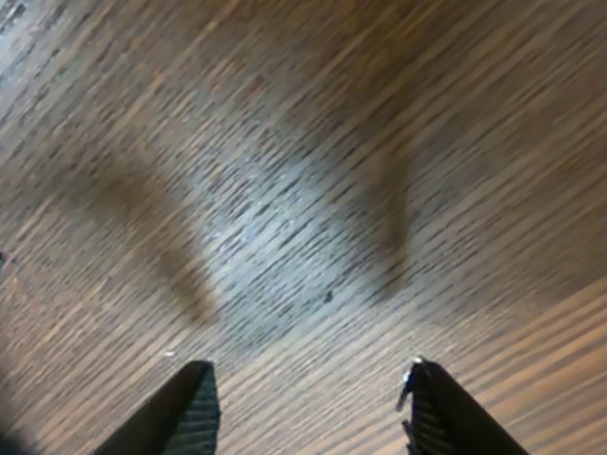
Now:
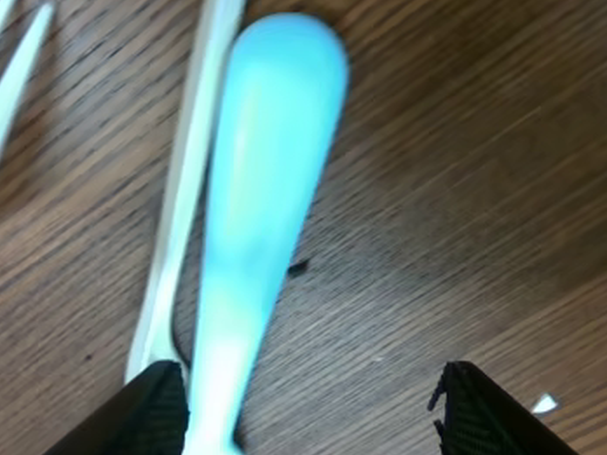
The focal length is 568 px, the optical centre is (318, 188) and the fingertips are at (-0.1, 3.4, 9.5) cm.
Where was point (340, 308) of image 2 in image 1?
[84, 301]
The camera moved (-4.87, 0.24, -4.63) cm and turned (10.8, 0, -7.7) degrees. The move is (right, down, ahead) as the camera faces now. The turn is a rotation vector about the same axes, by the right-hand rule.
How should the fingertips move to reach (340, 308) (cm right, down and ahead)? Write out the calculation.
Match in image 1: (84, 301)
Lens distortion: small
With the camera's turn undone = (84, 301) rotated by (-10.8, 0, 7.7) degrees = (51, 383)
Shift in x = 51 - 340 = -289 px
Pixels from centre = 51 - 318 = -267 px
Depth = (focal length × move right - pixels from centre × move ahead) / shift = (568 × (-4.87) - (-267) × (-4.63)) / (-289) = (-2766.16 - 1236.21) / (-289) = -4002.37 / (-289) = 13.8 cm
Right of the camera = (x - centre x) × depth / focal length = (340 - 318) × 13.8 / 568 = 0.5 cm
Down from the camera = (y - centre y) × depth / focal length = (308 - 188) × 13.8 / 568 = 2.9 cm
From the fingertips = (right, down, depth) - fingertips = (0.5, 2.9, 13.8) - (-0.1, 3.4, 9.5) = (0.6, -0.5, 4.3) cm
Is that point where the fingertips would close? no
